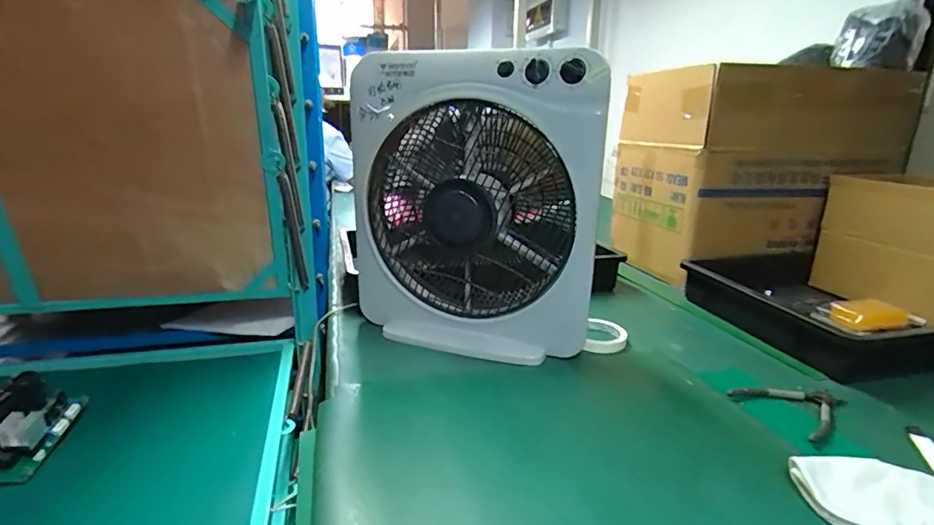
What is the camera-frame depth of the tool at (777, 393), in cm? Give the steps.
Edges: (731, 389), (825, 440)
True size across the view ≈ 13.4 cm
Apparent size = √((825 - 731)² + (440 - 389)²) = 107 px
Focal length ≈ 500 px
Depth = focal length · true size / apparent size = 500 · 13.4 / 107 = 62.6 cm
